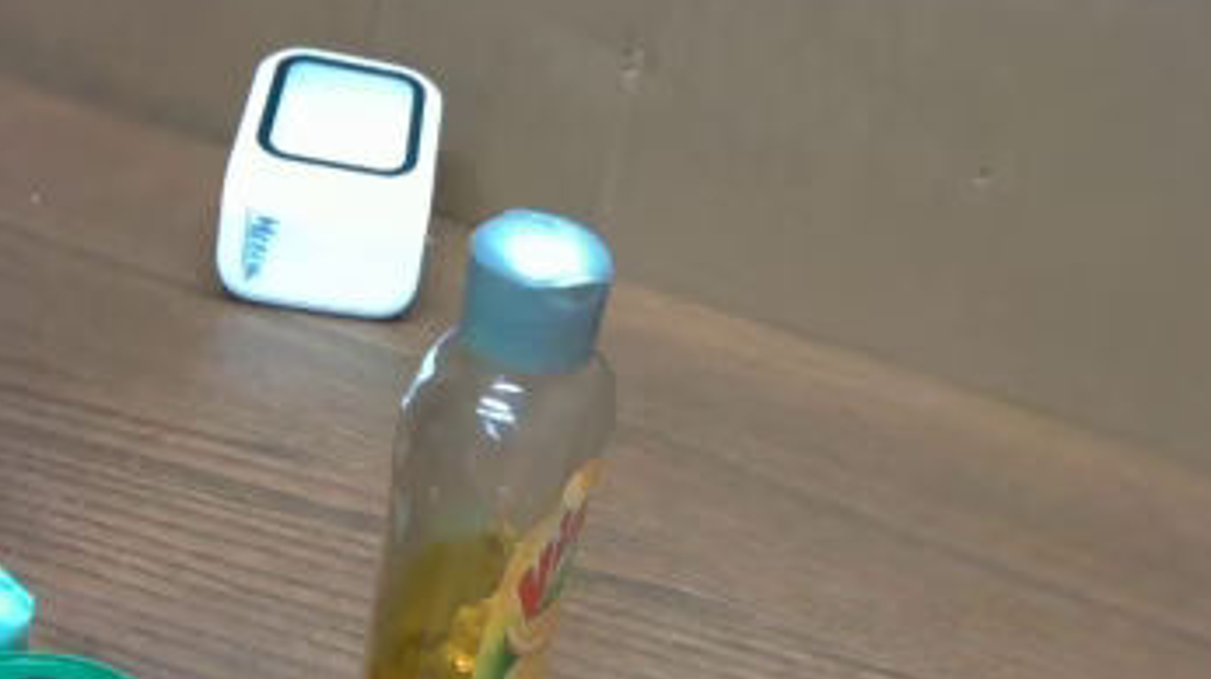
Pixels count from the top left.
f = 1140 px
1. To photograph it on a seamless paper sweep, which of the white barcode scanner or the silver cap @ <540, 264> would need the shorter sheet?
the silver cap
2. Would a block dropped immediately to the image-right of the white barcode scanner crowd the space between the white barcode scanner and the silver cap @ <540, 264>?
yes
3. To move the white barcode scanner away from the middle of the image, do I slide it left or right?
left
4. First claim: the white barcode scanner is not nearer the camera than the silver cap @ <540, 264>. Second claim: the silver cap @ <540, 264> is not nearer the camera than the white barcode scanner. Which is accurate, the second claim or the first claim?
the first claim
